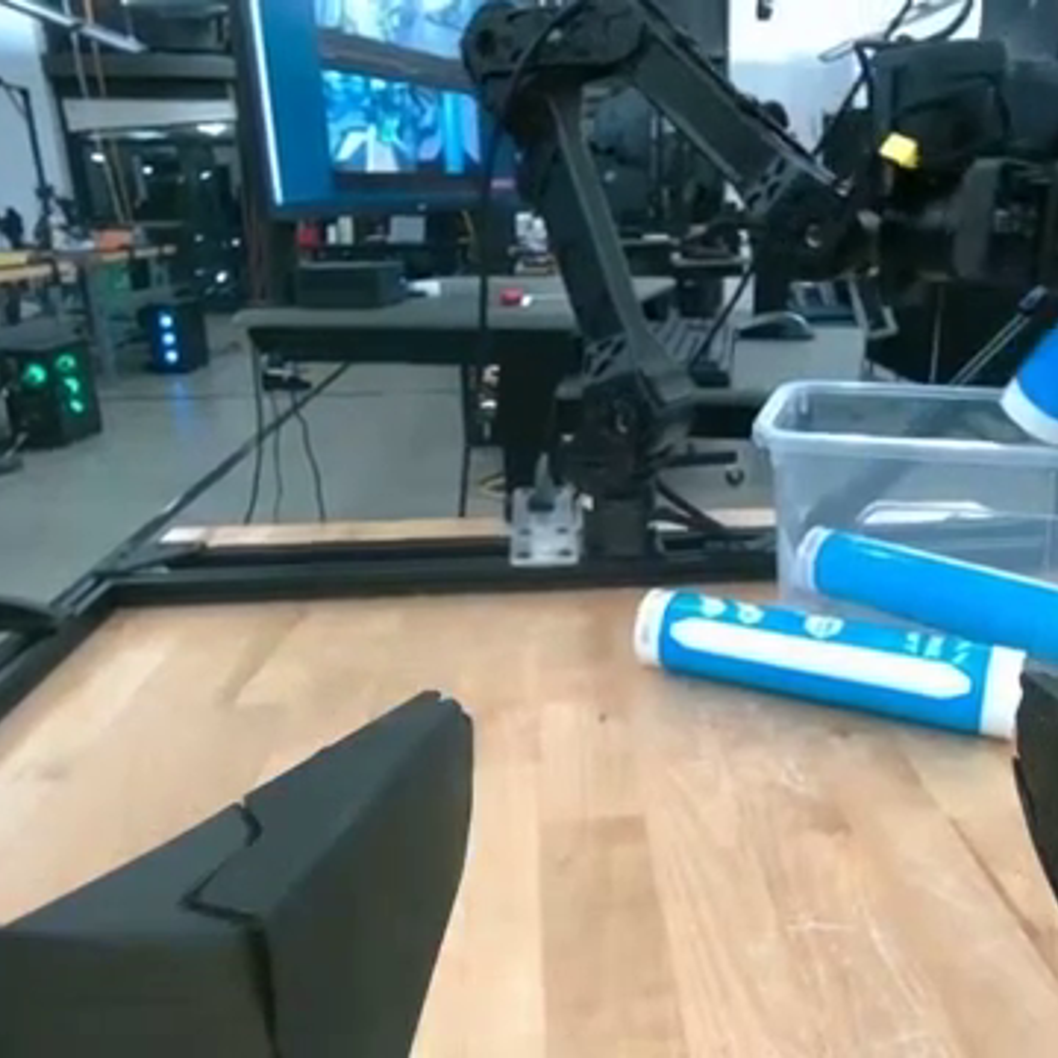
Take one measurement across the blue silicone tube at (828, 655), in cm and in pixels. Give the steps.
Actual size ≈ 4.5 cm
Edge pixels: (819, 699), (836, 619)
Size in the image = sqrt((836 - 819)^2 + (699 - 619)^2) = 82 px
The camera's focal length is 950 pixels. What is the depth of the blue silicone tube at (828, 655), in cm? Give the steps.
Distance from the camera = focal length * actual size / size in the image = 950 * 4.5 / 82 = 52.1 cm
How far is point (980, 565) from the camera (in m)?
0.545
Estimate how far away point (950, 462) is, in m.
0.544
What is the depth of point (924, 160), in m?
0.522
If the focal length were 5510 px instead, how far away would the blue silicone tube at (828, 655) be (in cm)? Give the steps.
Distance from the camera = focal length * actual size / size in the image = 5510 * 4.5 / 82 = 302.4 cm
